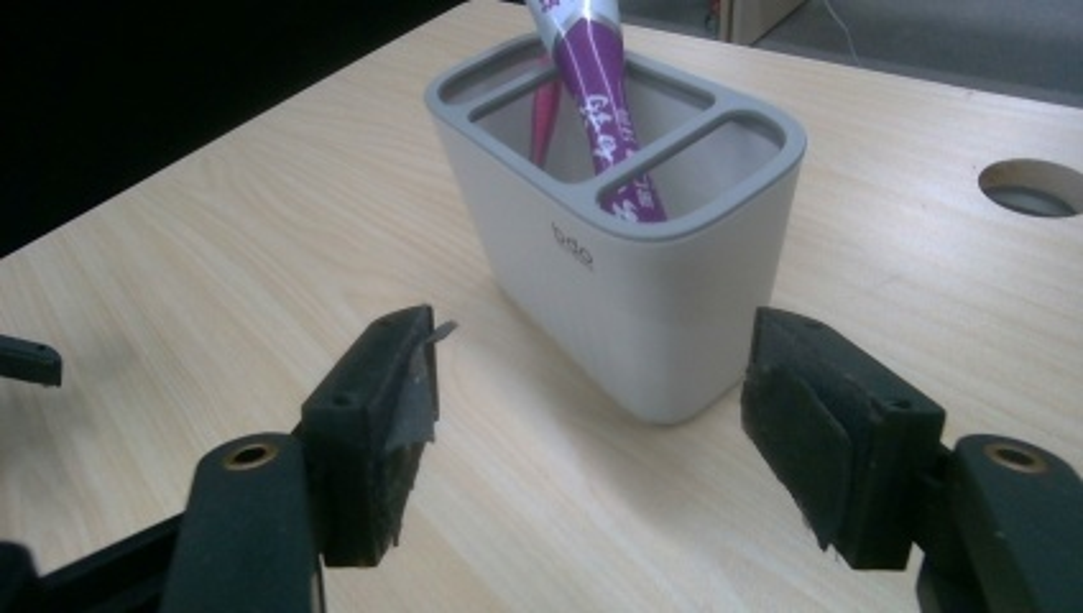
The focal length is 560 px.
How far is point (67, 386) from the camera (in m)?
0.322
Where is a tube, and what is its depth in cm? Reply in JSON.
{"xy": [596, 60], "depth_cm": 20.1}
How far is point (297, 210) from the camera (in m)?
0.397
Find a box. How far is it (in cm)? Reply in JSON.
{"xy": [644, 292], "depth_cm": 17.5}
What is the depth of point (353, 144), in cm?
44.3
